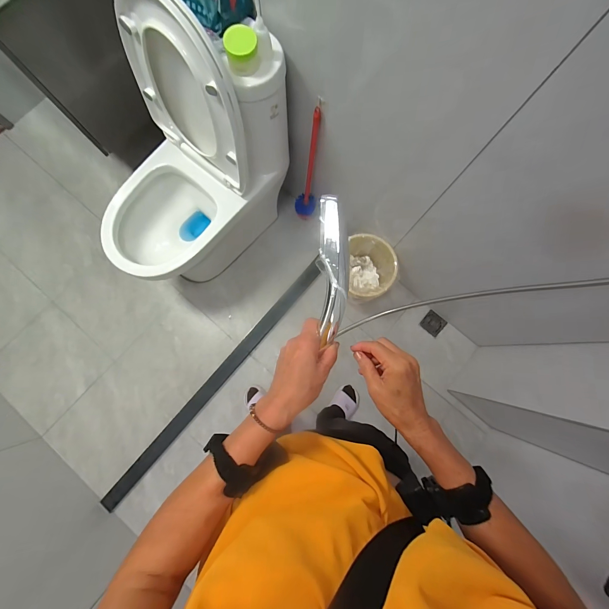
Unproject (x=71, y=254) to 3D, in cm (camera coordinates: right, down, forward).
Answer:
(-111.1, -23.7, 139.3)

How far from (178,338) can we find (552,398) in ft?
4.637

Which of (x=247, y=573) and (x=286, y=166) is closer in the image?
(x=247, y=573)

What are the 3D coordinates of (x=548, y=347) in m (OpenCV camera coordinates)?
(0.772, 0.135, 0.924)

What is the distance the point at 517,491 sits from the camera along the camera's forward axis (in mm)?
958

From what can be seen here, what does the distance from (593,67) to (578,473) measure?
0.990 meters

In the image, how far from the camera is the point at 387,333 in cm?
135.3

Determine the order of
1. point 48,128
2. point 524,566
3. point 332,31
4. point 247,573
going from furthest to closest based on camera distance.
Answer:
point 48,128, point 332,31, point 524,566, point 247,573

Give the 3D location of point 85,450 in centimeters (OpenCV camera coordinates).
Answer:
(-90.9, 60.4, 121.1)

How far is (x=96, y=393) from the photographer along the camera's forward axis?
126.0 cm

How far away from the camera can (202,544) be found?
28.2 centimetres

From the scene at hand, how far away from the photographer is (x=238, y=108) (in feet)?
2.261

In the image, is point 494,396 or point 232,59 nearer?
point 232,59

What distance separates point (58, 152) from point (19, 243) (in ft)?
1.582

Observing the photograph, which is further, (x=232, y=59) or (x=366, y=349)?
(x=232, y=59)

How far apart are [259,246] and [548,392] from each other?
123.7cm

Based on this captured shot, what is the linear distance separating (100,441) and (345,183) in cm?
144.7

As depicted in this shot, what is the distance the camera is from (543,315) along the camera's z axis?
3.016 ft

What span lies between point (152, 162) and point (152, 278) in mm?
405

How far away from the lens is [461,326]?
124.7 cm

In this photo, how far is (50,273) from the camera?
134.6 cm

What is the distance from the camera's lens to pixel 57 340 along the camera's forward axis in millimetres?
1313

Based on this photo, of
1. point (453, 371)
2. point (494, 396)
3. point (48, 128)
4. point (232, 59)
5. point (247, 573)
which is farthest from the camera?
point (48, 128)
